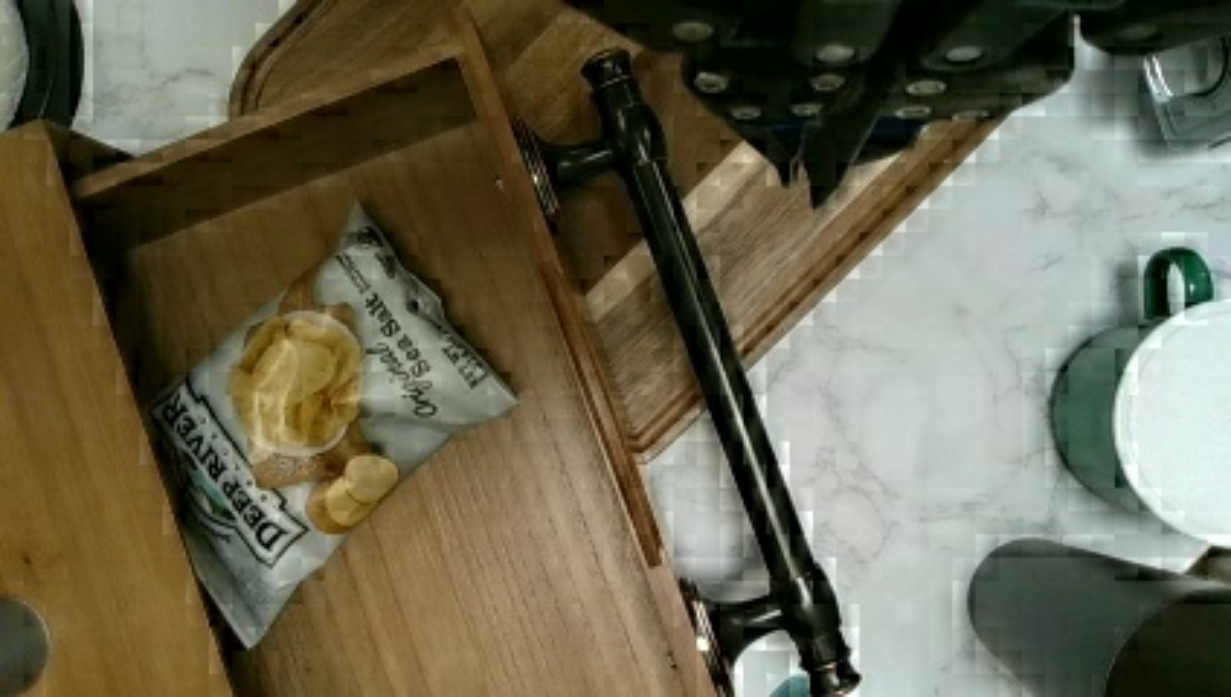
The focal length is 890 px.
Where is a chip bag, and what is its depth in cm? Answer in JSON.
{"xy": [341, 387], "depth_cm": 41.9}
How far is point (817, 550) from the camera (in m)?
0.49
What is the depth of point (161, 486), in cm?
37.3
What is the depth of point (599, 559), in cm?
46.2
